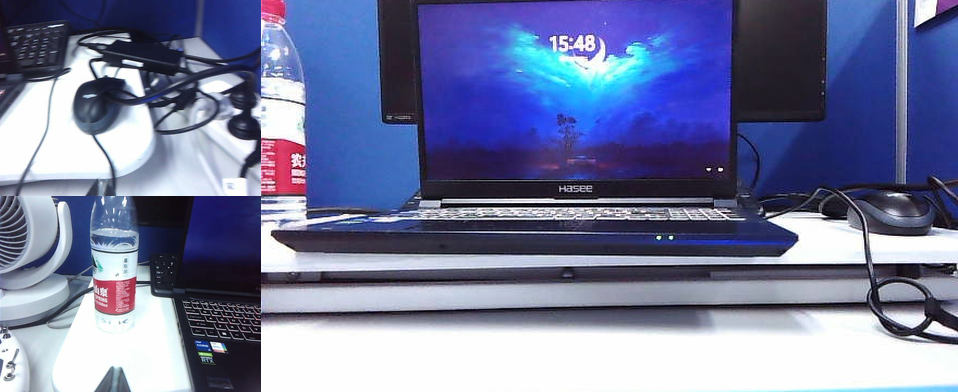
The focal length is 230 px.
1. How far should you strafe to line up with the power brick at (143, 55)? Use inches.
1.4 inches right
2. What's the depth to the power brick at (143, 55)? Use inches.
about 14.8 inches
